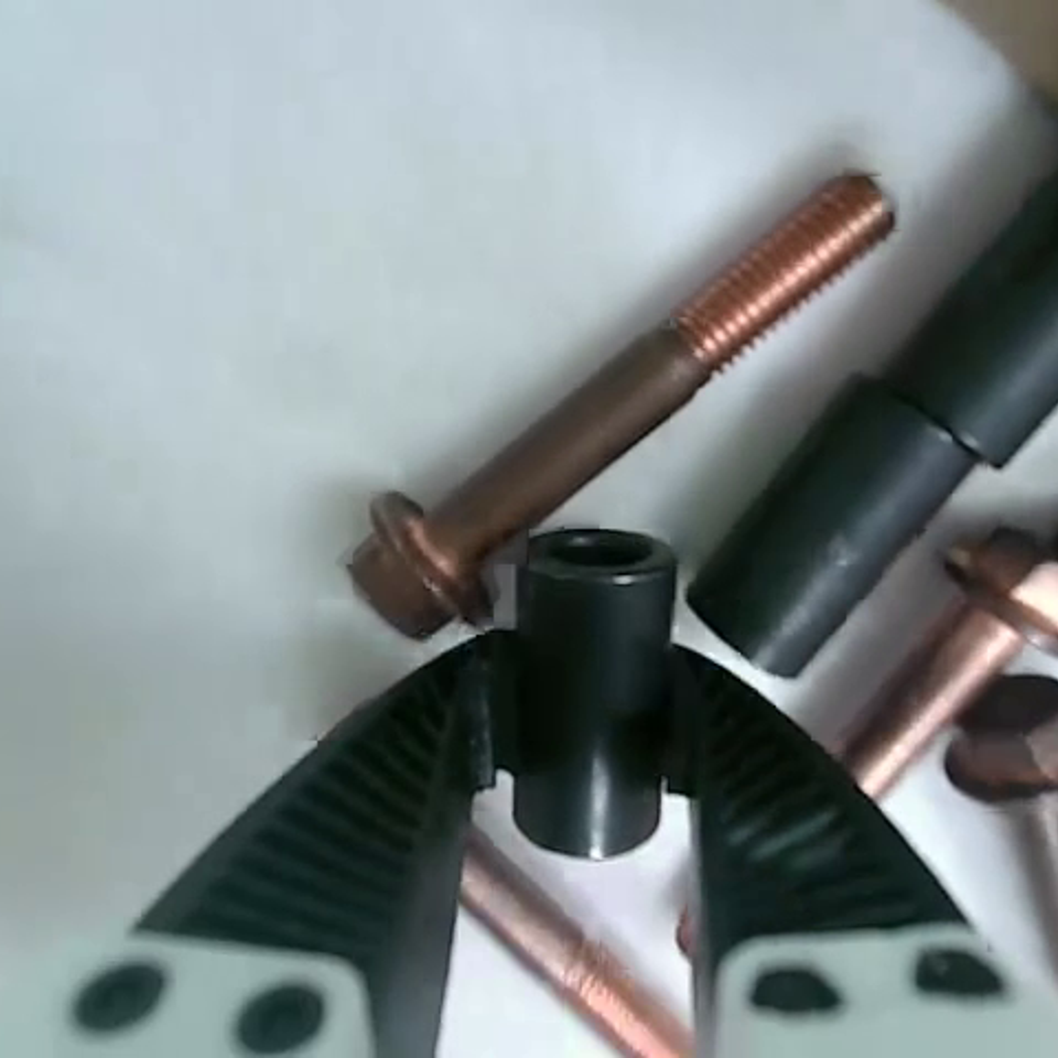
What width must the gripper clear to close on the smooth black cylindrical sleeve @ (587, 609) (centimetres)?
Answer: 1.8 centimeters
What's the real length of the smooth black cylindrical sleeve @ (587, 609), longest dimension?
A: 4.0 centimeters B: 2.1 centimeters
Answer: A
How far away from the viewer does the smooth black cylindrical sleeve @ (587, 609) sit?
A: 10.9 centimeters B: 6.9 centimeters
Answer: A
